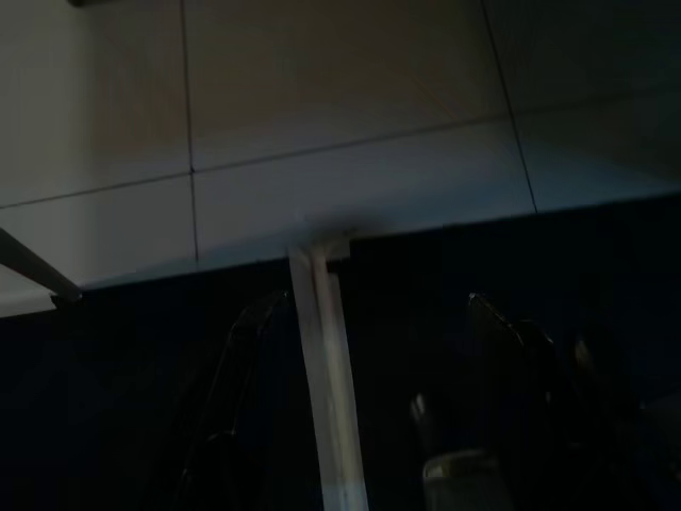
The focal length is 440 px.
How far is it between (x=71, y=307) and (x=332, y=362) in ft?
1.536

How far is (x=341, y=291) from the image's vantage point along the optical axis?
716 mm

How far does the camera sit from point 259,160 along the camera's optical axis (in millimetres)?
790

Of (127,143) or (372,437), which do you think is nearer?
(372,437)

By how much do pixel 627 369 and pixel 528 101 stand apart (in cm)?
48.7

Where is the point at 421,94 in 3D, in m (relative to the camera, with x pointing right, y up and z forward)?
(0.142, 0.304, 0.815)

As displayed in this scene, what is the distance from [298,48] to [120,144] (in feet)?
1.274

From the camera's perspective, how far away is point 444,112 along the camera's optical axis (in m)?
0.802

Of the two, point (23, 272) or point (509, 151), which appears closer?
point (23, 272)

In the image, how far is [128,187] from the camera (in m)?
0.801

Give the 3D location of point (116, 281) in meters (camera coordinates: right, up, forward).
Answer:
(-0.405, -0.045, 0.759)

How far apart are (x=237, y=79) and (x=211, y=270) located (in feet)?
1.238

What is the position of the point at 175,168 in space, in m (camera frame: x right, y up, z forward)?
(-0.317, 0.161, 0.799)

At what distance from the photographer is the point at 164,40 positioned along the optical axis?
859 millimetres

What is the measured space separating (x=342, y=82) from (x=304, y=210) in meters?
0.269

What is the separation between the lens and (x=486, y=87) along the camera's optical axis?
31.75 inches

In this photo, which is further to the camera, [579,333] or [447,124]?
[447,124]

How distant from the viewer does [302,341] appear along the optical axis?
2.318 ft

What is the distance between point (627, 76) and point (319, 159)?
0.602 metres

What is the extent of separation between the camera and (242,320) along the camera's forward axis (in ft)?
0.299

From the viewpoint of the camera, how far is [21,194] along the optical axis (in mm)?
814
